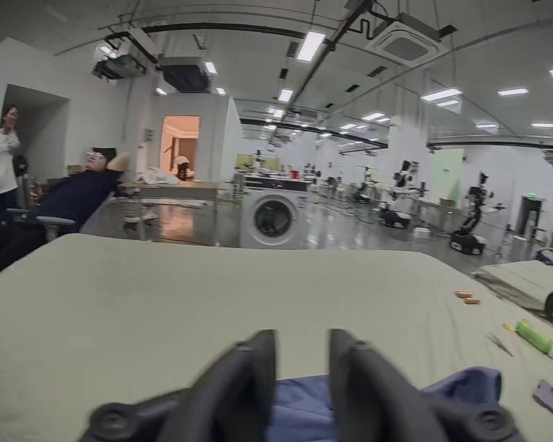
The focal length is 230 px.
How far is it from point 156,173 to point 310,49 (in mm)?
3804

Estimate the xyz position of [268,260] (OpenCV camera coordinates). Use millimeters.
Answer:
(-32, 158, 914)

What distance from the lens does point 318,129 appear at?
7704mm

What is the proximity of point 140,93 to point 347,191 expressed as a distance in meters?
7.383

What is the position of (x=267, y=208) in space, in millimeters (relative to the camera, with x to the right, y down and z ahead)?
(-93, -122, 2259)

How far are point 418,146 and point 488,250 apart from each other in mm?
4223

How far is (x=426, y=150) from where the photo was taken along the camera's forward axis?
6.252 meters

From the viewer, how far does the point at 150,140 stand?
618.6 centimetres

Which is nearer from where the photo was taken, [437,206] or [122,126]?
[437,206]

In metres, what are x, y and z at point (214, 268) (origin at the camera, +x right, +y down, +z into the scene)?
(-0.223, 0.167, 0.793)

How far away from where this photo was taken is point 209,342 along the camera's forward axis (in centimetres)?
43.5

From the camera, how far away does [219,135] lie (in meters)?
6.468

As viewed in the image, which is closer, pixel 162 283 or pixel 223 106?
pixel 162 283

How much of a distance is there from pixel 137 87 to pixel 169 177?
5.444 m

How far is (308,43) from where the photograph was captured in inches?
135.11

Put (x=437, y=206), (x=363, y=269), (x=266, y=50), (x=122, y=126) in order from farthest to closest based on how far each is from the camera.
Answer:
1. (x=266, y=50)
2. (x=122, y=126)
3. (x=437, y=206)
4. (x=363, y=269)

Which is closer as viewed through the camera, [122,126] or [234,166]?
[122,126]

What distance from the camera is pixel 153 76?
17.271 ft

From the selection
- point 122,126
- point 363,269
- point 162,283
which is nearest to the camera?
point 162,283

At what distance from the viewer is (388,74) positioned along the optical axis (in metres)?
6.593

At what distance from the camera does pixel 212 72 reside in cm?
768.4

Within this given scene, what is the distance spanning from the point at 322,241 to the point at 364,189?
17.527 feet

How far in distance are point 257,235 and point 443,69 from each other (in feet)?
25.772
